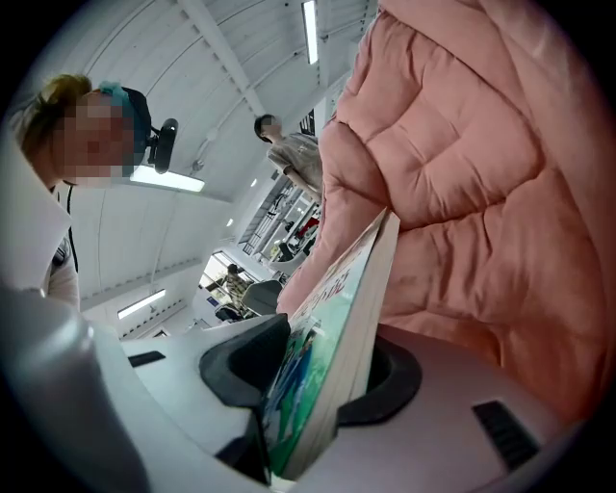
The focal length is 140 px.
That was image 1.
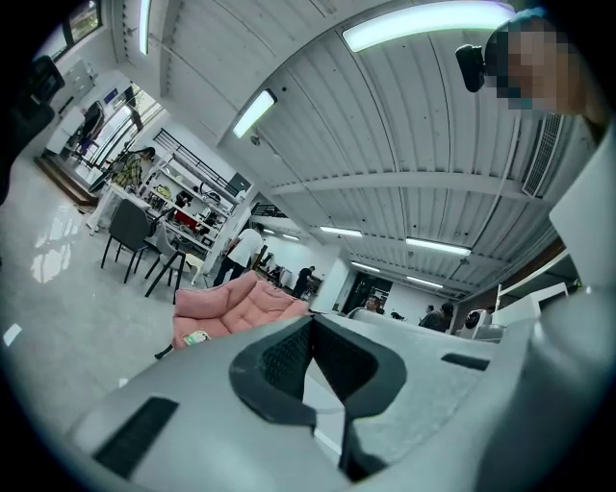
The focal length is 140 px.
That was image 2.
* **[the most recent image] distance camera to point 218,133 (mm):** 2346
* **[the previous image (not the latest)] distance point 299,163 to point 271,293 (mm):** 1079
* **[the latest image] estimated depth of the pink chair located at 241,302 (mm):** 1023
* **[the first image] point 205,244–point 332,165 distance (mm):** 4049
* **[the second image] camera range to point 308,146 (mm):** 2034
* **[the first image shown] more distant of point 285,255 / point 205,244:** point 205,244
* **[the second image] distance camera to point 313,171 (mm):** 2552
